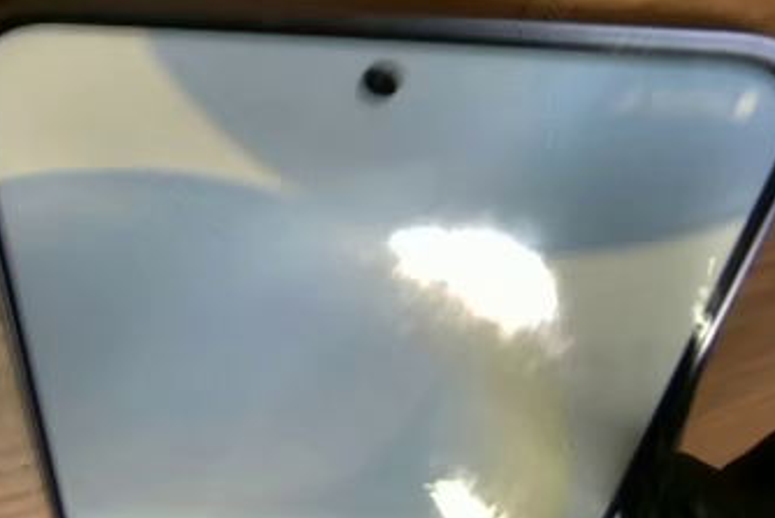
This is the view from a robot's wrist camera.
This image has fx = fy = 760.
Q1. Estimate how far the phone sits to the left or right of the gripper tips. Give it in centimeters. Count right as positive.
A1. 1.1

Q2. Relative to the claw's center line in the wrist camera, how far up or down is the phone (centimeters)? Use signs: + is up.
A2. 3.4

